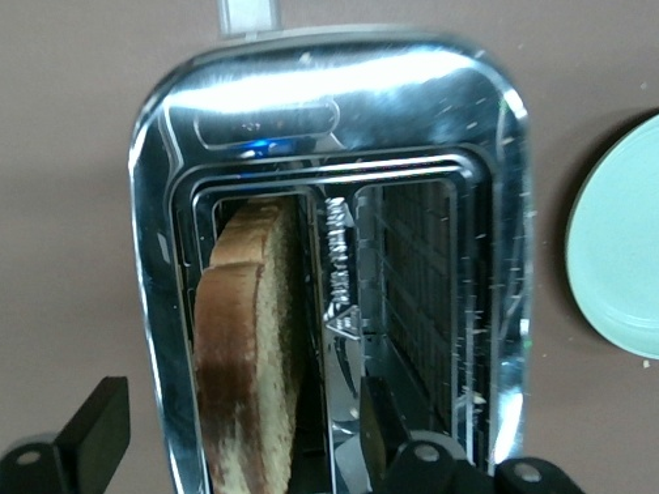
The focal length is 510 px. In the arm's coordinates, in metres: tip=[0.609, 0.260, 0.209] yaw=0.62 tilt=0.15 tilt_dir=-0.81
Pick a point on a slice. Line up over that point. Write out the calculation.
Slice: pixel (250, 341)
Where the gripper would land: (244, 395)
Error right in the picture ~ 0.003 m
Error up in the picture ~ 0.025 m
Picture right, in the arm's axes = (cos(yaw), sin(yaw)) = (cos(0.62), sin(0.62)) = (0.814, 0.581)
Picture up, in the arm's axes = (-sin(yaw), cos(yaw)) = (-0.581, 0.814)
Move = error right * picture right + error up * picture up = 0.003 * (0.814, 0.581) + 0.025 * (-0.581, 0.814) = (-0.012, 0.022) m
New position = tip + move = (0.609, 0.260) + (-0.012, 0.022) = (0.597, 0.282) m
Distance to move = sqrt((-0.012)**2 + 0.022**2) = 0.025 m
Lined up already (within 0.02 m)? 0.025 >= 0.02, so no
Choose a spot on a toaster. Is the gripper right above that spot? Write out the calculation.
Toaster: pixel (390, 127)
Where the gripper would land: (244, 395)
Error right in the picture ~ 0.053 m
Error up in the picture ~ 0.083 m
Picture right, in the arm's axes = (cos(yaw), sin(yaw)) = (cos(0.62), sin(0.62)) = (0.814, 0.581)
Picture up, in the arm's axes = (-sin(yaw), cos(yaw)) = (-0.581, 0.814)
Move = error right * picture right + error up * picture up = 0.053 * (0.814, 0.581) + 0.083 * (-0.581, 0.814) = (-0.005, 0.098) m
New position = tip + move = (0.609, 0.260) + (-0.005, 0.098) = (0.604, 0.358) m
Distance to move = sqrt((-0.005)**2 + 0.098**2) = 0.098 m
Lined up (within 0.02 m)? 0.098 >= 0.02, so no
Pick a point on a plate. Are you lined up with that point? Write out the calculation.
Plate: pixel (628, 243)
Where the gripper would land: (244, 395)
Error right in the picture ~ 0.281 m
Error up in the picture ~ -0.023 m (measured parallel to the ground, though from here the point appears above the landing spot)
Picture right, in the arm's axes = (cos(yaw), sin(yaw)) = (cos(0.62), sin(0.62)) = (0.814, 0.581)
Picture up, in the arm's axes = (-sin(yaw), cos(yaw)) = (-0.581, 0.814)
Move = error right * picture right + error up * picture up = 0.281 * (0.814, 0.581) + (-0.023) * (-0.581, 0.814) = (0.242, 0.145) m
New position = tip + move = (0.609, 0.260) + (0.242, 0.145) = (0.851, 0.405) m
Distance to move = sqrt(0.242**2 + 0.145**2) = 0.282 m
Lined up (within 0.02 m)? 0.282 >= 0.02, so no
